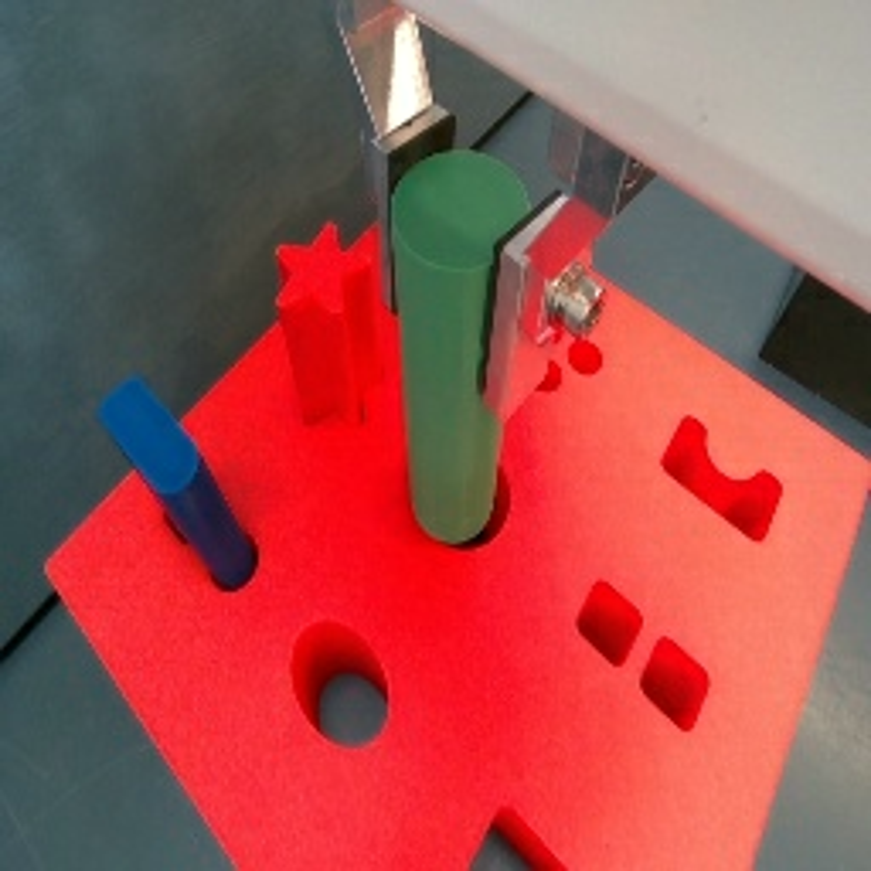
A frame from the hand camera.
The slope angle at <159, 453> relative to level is 2°.
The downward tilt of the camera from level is 56°.
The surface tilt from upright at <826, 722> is 90°.
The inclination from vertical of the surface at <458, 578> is 89°.
